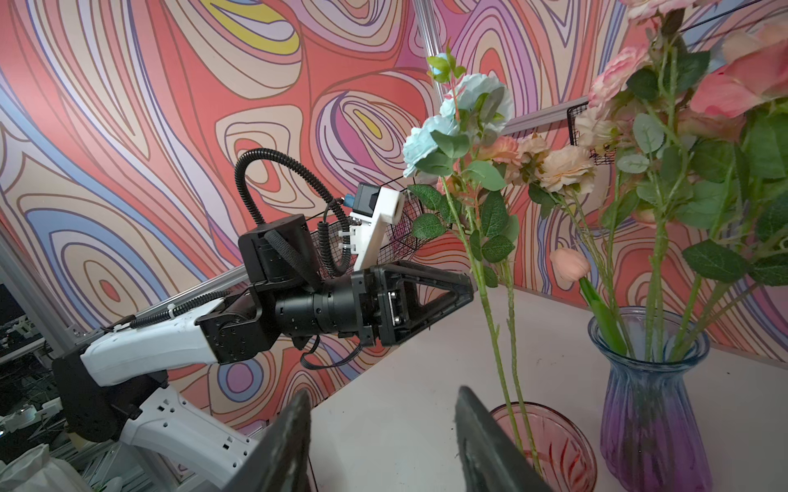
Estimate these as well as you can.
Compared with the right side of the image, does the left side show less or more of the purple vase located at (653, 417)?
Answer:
less
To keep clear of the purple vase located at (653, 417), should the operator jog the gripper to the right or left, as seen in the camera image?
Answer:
left
